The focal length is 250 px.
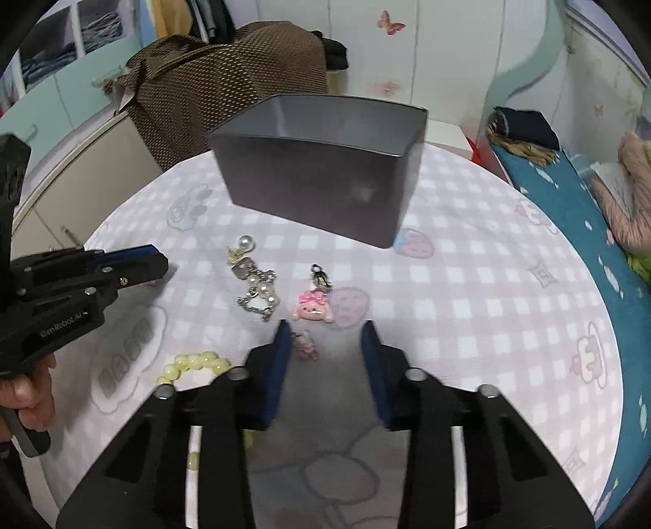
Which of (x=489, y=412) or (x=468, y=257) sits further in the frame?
(x=468, y=257)

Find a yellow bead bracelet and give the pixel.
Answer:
(191, 362)

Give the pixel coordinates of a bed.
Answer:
(578, 212)

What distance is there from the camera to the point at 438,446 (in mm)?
45

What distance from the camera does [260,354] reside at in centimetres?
9.0

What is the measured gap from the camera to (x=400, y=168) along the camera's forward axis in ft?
0.375

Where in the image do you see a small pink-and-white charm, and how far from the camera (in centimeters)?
(306, 345), 12.7 centimeters

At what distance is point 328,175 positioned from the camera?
0.136 meters

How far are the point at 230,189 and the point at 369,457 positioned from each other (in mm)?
205

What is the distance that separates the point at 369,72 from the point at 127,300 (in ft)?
4.174

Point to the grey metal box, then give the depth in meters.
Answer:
[317,163], 0.132 meters

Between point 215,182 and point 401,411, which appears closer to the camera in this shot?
point 401,411

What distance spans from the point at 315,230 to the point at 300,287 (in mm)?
48

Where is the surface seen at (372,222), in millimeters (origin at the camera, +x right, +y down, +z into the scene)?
(28, -26, 149)

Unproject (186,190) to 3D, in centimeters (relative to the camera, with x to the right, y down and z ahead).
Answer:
(-14.6, -7.8, 22.8)

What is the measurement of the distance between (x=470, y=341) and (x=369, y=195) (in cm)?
10.0

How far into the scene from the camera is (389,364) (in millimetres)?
84

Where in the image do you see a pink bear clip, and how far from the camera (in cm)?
(311, 307), 13.6 cm

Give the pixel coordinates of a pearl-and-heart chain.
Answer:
(254, 281)

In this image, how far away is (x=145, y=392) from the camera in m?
0.110

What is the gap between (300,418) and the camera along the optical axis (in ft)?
0.344

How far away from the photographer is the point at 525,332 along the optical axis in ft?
0.379

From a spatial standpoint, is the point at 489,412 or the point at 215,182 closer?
the point at 489,412
